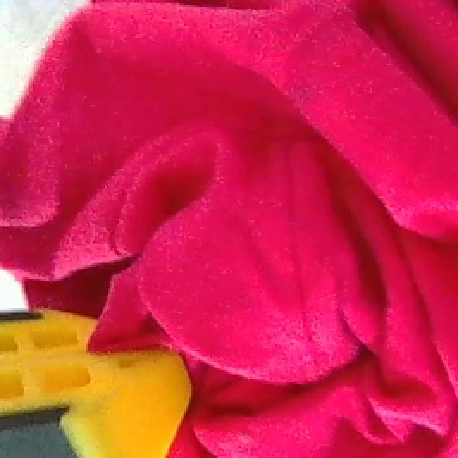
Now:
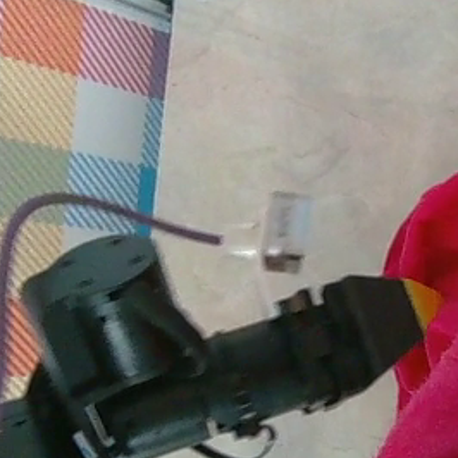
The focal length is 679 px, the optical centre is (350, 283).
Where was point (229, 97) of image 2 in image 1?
out of view
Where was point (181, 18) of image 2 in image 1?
out of view
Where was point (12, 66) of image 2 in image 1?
out of view
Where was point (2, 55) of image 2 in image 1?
out of view
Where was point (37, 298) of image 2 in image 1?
moved
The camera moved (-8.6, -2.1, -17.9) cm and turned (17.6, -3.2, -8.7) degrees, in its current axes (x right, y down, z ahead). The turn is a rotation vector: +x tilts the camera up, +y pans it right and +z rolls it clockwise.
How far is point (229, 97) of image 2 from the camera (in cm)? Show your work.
Same point in image 1: out of view, so can't triangulate
Depth ≈ 67.4 cm
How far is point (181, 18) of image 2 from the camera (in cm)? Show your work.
Same point in image 1: out of view, so can't triangulate
Depth ≈ 76.4 cm
